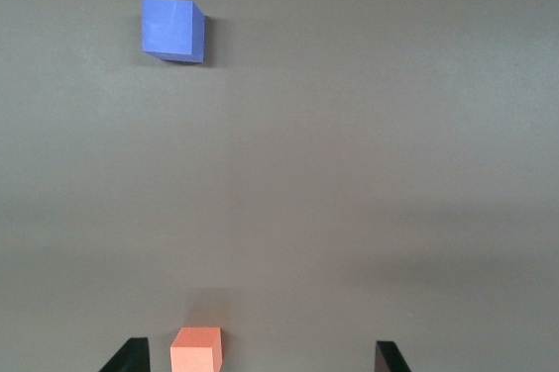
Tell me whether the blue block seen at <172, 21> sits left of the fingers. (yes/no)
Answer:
yes
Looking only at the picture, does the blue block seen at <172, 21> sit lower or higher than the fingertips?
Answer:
higher
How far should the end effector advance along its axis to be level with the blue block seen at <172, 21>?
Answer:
0.315 m
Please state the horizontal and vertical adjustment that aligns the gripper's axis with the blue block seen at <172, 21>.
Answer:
0.125 m to the left / 0.245 m up
